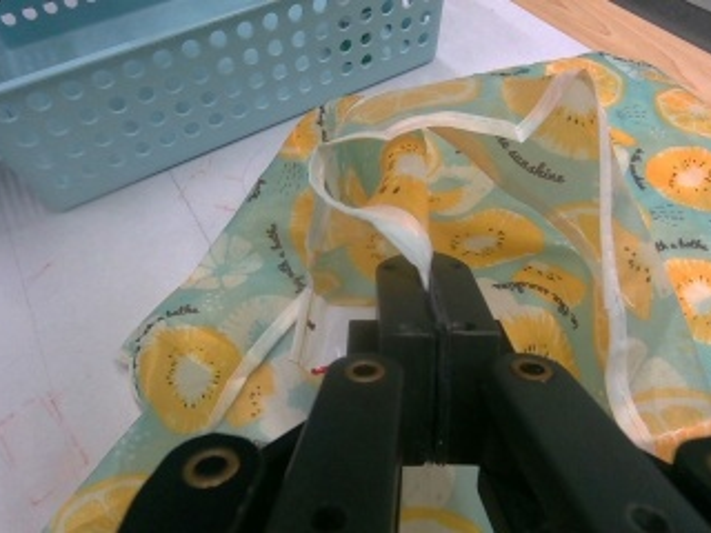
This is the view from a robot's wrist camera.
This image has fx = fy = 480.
Out of pixel <287, 63> and pixel <92, 491>, which is closer in? Return JSON.
Answer:
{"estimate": "pixel <92, 491>"}
Is pixel <72, 283> more in the foreground than pixel <441, 438>? Return JSON.
Answer:
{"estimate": false}
Compare pixel <245, 236> with pixel <423, 45>: which one is closer to the camera? Return JSON.
Answer:
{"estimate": "pixel <245, 236>"}
What's the z-distance of pixel <272, 356> from the camera (cm)? No need to be exact. Return JSON.
Answer:
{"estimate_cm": 22}
